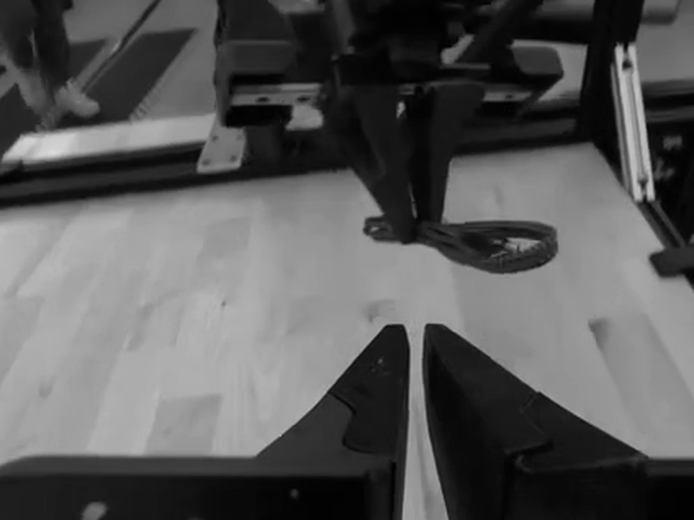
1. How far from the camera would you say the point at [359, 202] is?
That's 0.552 m.
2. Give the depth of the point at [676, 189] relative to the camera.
Estimated at 0.615 m.
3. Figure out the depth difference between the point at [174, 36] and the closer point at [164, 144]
Close to 2.835 m.
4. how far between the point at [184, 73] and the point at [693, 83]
~2.871 m
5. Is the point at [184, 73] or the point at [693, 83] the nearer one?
Closer: the point at [693, 83]
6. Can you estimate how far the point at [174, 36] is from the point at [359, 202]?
Estimated: 3.450 m.
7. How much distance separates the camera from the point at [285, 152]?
About 0.602 m.
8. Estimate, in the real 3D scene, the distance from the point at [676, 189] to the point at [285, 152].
About 0.462 m.
